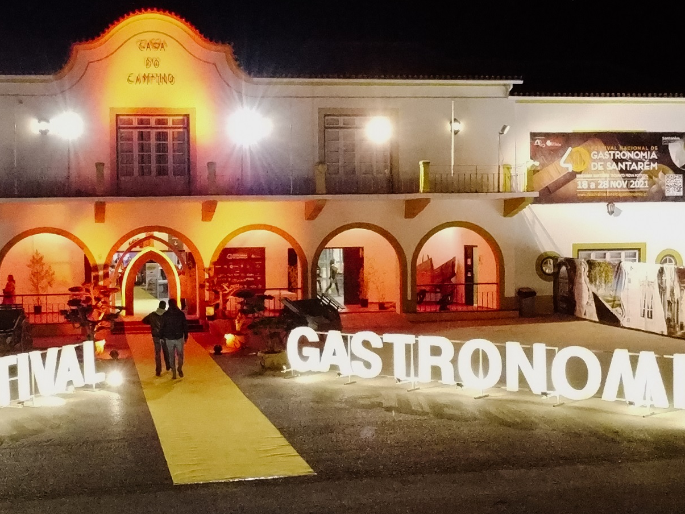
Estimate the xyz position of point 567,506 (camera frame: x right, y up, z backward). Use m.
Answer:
(1.89, -2.09, -7.75)

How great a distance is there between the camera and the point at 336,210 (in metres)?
23.8

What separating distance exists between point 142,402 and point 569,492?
690 centimetres

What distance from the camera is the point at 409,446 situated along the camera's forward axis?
1005cm

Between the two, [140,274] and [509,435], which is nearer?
[509,435]

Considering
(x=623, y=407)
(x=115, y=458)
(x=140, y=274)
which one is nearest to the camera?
(x=115, y=458)

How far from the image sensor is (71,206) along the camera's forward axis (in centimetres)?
2264

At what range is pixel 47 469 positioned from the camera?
9.23 meters

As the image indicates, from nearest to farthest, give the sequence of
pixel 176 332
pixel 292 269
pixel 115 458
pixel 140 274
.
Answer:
pixel 115 458
pixel 176 332
pixel 292 269
pixel 140 274

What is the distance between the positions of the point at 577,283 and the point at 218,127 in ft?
32.8

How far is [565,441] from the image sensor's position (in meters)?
10.1

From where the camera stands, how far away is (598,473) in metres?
8.79

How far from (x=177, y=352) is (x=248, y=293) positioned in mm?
3537

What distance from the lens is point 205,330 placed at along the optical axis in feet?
74.6

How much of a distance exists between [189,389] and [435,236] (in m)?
15.0

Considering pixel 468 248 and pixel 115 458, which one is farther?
pixel 468 248

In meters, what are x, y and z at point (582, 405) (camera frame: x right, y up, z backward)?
(3.14, -1.93, -12.10)

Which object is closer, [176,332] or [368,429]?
[368,429]

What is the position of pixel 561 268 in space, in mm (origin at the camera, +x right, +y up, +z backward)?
(5776, -296, -24536)

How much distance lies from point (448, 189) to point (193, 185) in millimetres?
6482

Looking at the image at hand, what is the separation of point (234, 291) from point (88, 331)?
5.50m

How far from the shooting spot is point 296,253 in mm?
24818

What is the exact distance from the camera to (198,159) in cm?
2303
